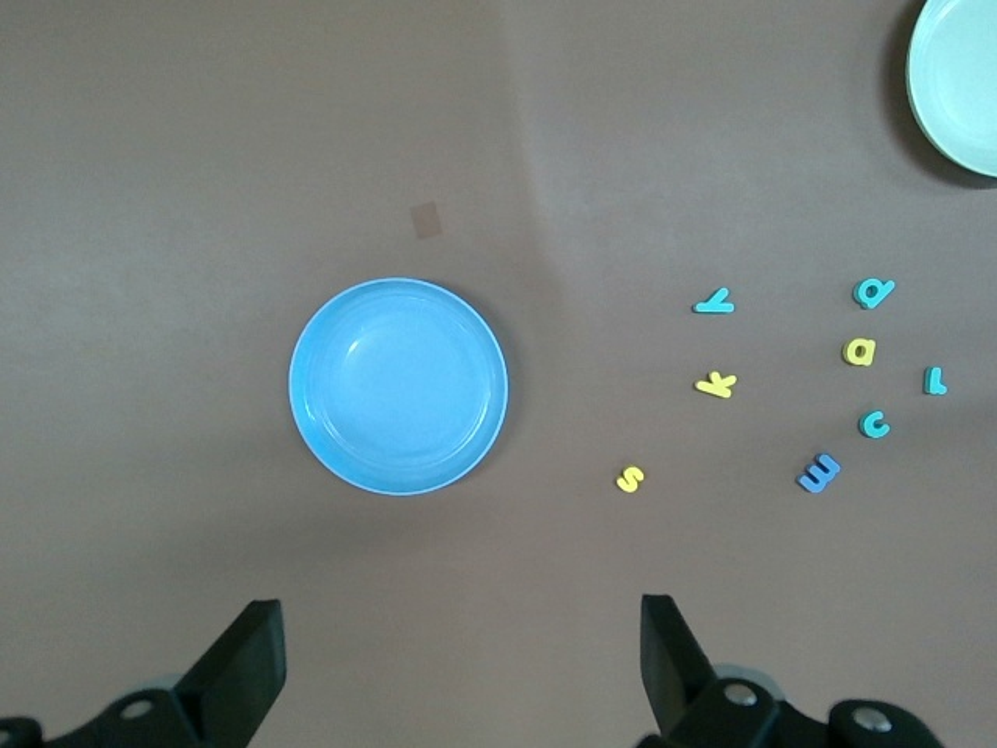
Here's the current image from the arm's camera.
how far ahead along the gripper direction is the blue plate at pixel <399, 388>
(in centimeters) 40.1
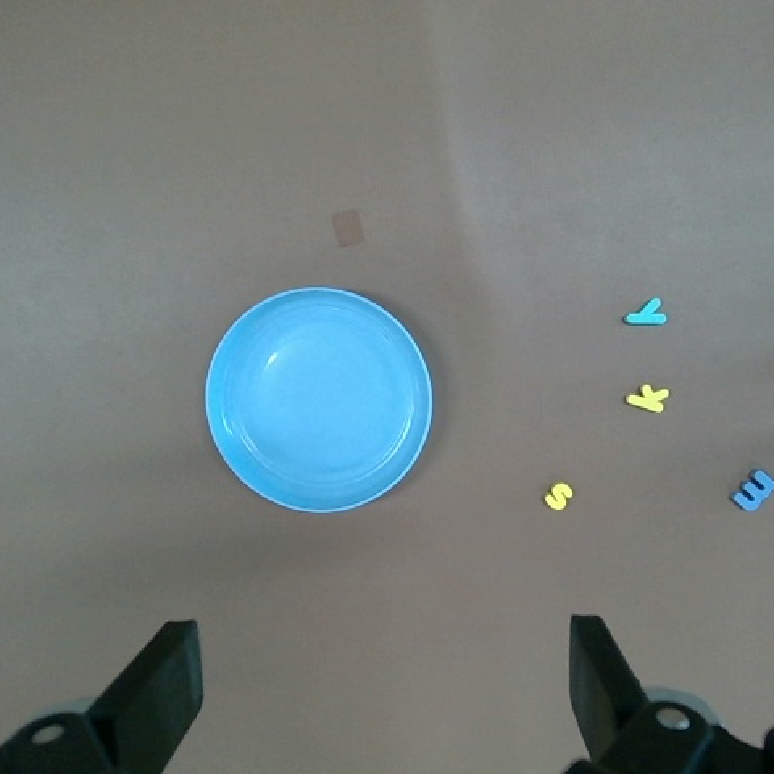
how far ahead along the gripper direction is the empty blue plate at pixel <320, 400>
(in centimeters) 40.1
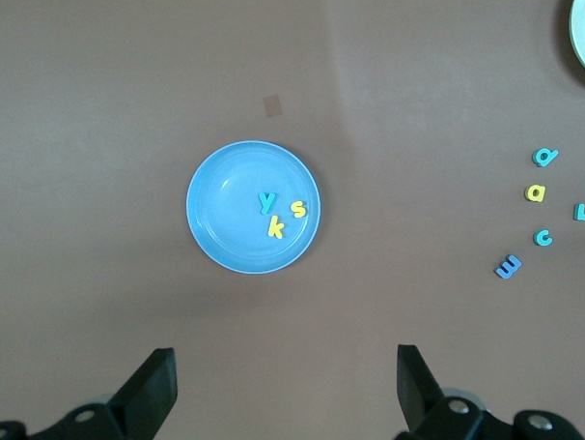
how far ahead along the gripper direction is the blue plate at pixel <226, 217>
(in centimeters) 41.0
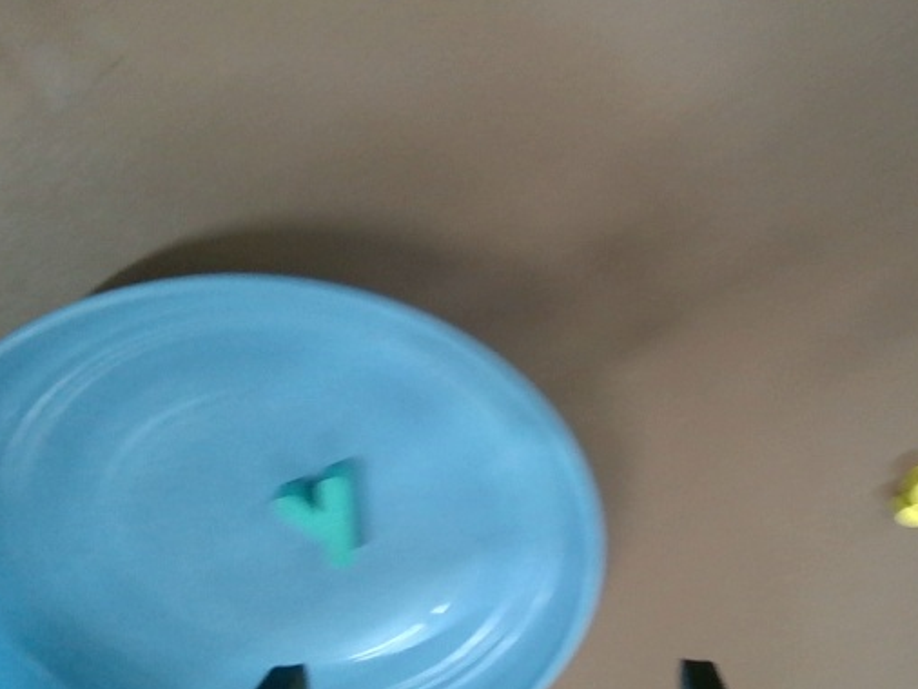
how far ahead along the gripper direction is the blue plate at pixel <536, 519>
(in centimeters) 7.0
